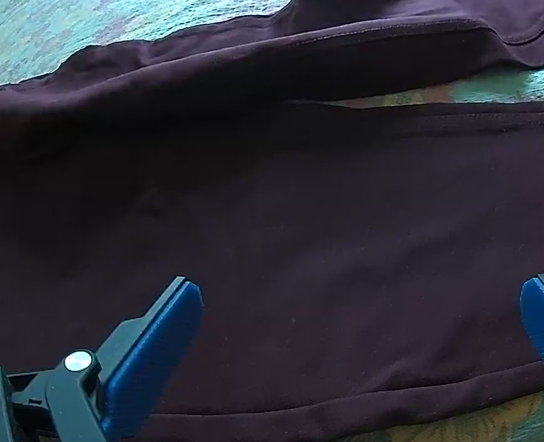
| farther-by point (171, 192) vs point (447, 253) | 60 millimetres |
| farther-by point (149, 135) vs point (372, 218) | 70 millimetres |
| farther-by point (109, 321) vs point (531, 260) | 38 millimetres |
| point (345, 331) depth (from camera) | 155 millimetres |
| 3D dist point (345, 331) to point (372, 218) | 59 millimetres |
